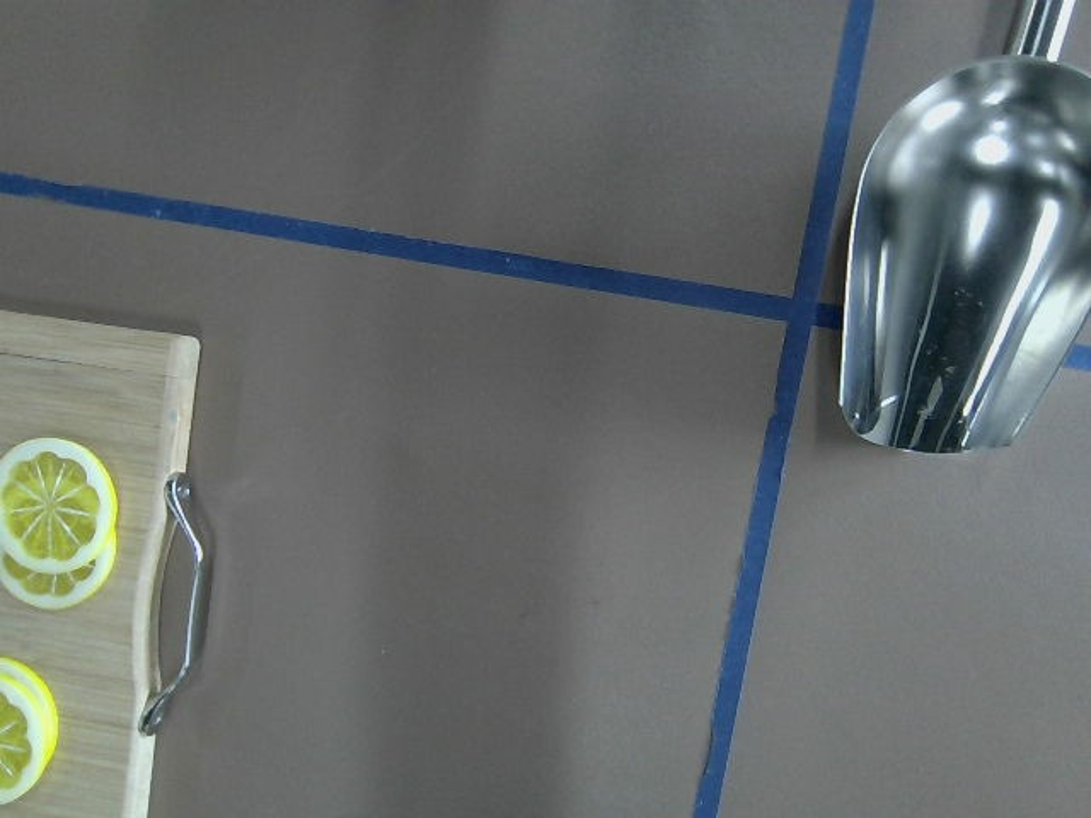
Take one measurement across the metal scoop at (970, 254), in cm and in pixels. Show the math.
Actual span ≈ 14.3 cm
Endpoints: (958, 449), (983, 62)
Span in the image = √((983 − 958)² + (449 − 62)²) = 388 px
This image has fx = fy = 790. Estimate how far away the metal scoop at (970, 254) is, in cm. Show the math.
Depth = focal length × actual span / span in the image = 790 × 14.3 / 388 = 29.1 cm
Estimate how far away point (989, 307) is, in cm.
29.6
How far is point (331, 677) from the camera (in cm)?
35.9
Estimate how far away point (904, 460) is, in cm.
33.0
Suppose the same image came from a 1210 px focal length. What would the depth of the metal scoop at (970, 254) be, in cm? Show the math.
Depth = focal length × actual span / span in the image = 1210 × 14.3 / 388 = 44.6 cm
